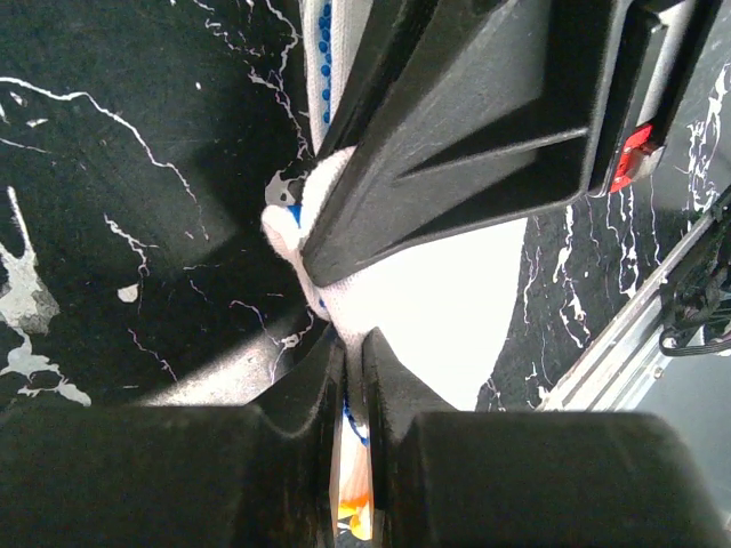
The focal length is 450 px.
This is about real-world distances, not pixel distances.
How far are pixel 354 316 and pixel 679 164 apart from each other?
0.976 ft

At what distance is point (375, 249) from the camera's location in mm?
126

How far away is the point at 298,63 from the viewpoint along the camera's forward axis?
14.4 centimetres

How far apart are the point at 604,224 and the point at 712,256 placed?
156 millimetres

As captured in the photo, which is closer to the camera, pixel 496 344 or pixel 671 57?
pixel 671 57

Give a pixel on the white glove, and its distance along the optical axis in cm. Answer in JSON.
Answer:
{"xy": [457, 297], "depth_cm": 19.3}

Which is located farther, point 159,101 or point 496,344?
point 496,344

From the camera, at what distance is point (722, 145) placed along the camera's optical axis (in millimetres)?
340

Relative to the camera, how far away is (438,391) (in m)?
0.192

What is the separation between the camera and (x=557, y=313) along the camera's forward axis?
262mm

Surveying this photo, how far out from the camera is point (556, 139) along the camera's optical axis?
0.351 ft

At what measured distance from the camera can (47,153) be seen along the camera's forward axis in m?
0.113

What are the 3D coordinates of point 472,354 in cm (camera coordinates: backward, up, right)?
(-20.4, -3.5, 5.3)

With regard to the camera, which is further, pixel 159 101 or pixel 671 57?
pixel 159 101

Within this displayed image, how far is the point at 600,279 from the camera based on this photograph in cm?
28.1

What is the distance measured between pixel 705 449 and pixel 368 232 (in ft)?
1.796

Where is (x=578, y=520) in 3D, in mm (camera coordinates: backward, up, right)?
(-29, -16, 15)

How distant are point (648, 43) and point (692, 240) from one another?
0.333m
